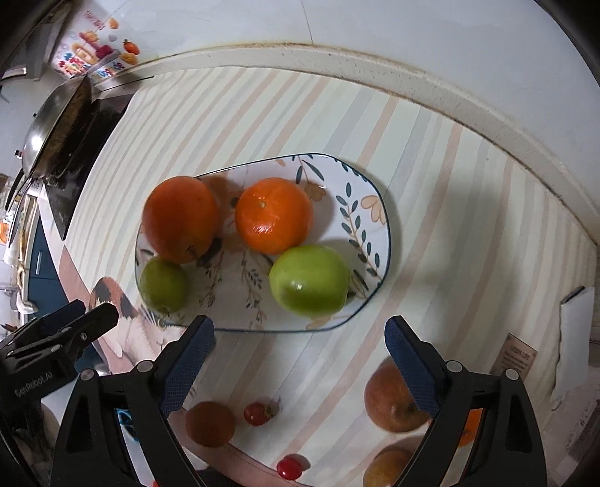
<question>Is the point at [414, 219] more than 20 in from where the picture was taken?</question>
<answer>Nope.</answer>
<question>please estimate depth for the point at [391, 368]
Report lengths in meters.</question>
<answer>0.162 m.</answer>
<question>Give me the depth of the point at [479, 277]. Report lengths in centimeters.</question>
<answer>17.6 cm.</answer>
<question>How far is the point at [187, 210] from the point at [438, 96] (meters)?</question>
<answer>0.292 m.</answer>
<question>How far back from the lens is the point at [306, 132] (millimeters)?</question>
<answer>235 mm.</answer>
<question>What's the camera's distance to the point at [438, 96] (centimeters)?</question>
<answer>18.4 cm.</answer>
